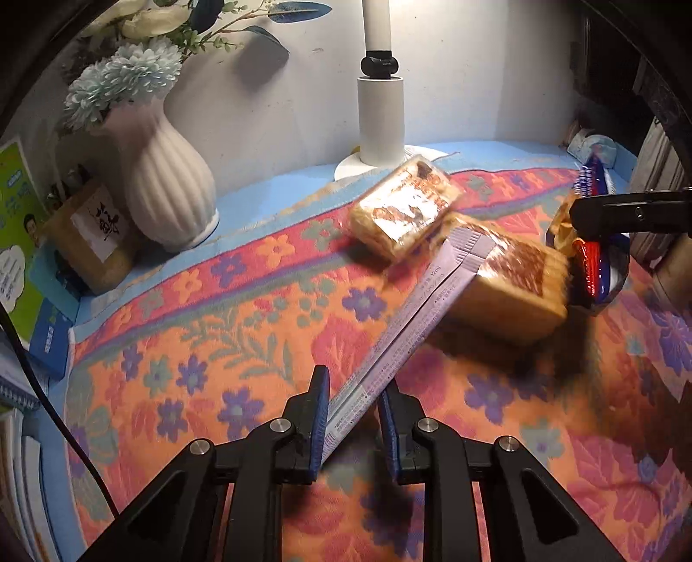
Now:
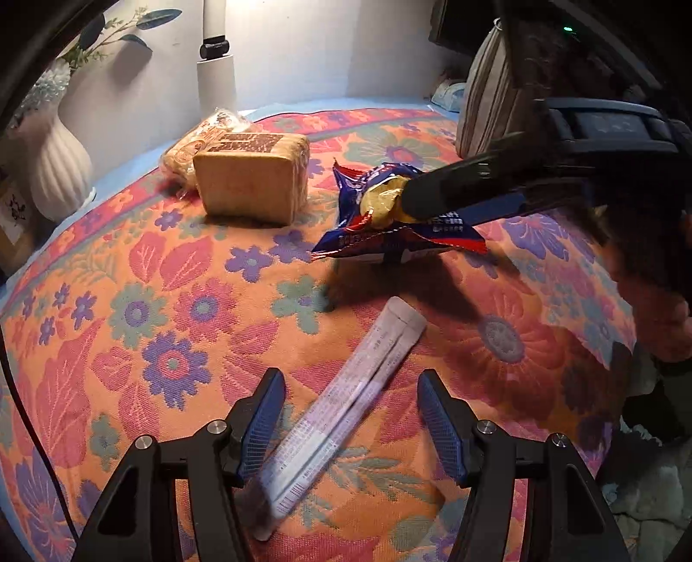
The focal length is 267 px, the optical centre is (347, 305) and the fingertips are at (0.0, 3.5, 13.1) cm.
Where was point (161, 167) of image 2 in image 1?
[343, 220]
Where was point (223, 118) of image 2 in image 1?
[428, 171]
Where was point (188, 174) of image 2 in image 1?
[397, 248]
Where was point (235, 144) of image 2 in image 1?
[495, 262]
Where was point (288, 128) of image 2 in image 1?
[482, 192]
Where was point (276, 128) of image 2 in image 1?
[473, 191]
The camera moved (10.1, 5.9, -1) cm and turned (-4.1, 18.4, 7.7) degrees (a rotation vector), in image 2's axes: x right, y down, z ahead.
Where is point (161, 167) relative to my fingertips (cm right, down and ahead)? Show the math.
Same point in image 1: (343, 220)
Lens distortion: too large to triangulate
Depth ≈ 16.8 cm
Right of the camera ≈ -16.4 cm
Down from the camera ≈ -12.2 cm
From the fingertips = (right, down, depth) − fingertips = (-16.4, -12.2, 16.8) − (0.0, 3.5, 13.1) = (-16.4, -15.7, 3.7) cm
Would the fingertips close on that exact spot? no
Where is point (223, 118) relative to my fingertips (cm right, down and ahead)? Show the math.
Same point in image 1: (428, 171)
Lens distortion: too large to triangulate
Depth ≈ 18.0 cm
Right of the camera ≈ -11.4 cm
Down from the camera ≈ -17.3 cm
From the fingertips = (right, down, depth) − fingertips = (-11.4, -17.3, 18.0) − (0.0, 3.5, 13.1) = (-11.4, -20.8, 4.9) cm
Would the fingertips close on that exact spot? no
